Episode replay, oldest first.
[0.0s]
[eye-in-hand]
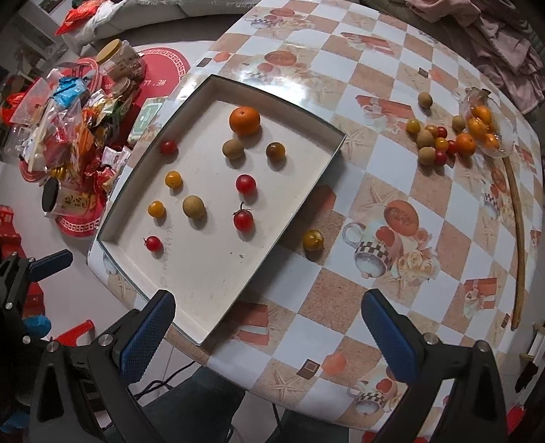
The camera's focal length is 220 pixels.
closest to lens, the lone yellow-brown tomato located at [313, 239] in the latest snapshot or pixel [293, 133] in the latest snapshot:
the lone yellow-brown tomato located at [313, 239] in the latest snapshot
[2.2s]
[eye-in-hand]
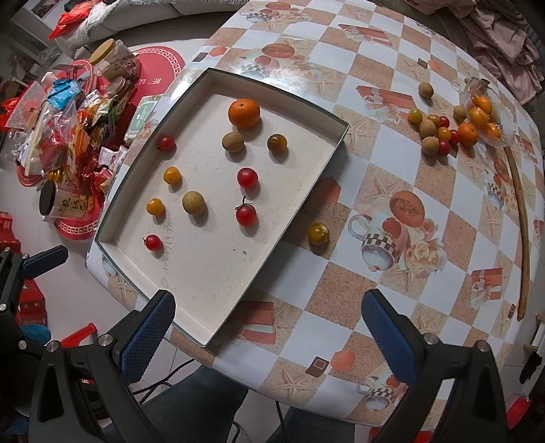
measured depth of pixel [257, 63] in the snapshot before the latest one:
29 centimetres
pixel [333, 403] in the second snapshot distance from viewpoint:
21 centimetres
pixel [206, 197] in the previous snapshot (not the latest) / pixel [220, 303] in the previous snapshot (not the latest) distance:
13 centimetres
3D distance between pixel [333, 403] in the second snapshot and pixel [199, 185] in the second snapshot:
33 centimetres
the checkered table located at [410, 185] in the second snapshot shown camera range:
23 centimetres
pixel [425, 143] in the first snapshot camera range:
23 centimetres
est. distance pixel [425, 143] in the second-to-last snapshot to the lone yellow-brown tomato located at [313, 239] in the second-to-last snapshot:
20 centimetres
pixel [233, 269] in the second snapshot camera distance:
24 centimetres
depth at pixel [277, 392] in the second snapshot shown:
21 centimetres
